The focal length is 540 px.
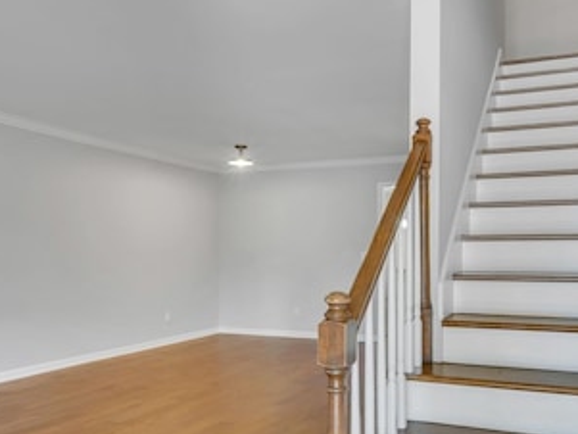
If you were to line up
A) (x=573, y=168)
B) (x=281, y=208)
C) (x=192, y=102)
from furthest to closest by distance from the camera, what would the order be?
(x=281, y=208) > (x=192, y=102) > (x=573, y=168)

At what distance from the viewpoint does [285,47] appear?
3.55m

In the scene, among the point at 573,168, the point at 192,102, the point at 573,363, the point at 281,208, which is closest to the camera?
the point at 573,363

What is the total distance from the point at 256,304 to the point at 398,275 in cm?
606

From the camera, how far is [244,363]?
569cm

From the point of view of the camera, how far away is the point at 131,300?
21.7ft

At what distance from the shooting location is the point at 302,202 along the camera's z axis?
7.53 meters

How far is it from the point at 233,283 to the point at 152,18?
5.18 meters

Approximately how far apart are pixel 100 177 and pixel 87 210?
420 mm

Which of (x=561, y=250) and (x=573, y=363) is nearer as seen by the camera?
(x=573, y=363)

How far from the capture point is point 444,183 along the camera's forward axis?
2350 mm

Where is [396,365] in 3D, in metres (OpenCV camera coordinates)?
(0.38, 0.52, 1.81)

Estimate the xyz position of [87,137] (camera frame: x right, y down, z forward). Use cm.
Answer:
(-210, -81, 613)

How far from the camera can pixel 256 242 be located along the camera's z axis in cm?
779

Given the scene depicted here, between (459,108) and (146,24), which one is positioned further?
(146,24)

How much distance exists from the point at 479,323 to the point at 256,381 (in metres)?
3.25

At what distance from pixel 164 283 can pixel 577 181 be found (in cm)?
553

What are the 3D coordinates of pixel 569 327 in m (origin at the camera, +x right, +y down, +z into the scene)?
(1.05, 0.42, 1.87)

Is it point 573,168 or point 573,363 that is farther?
point 573,168

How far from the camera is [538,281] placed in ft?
7.06

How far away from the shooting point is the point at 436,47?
7.65 feet

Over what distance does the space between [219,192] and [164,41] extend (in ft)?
15.3

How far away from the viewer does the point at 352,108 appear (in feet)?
16.3
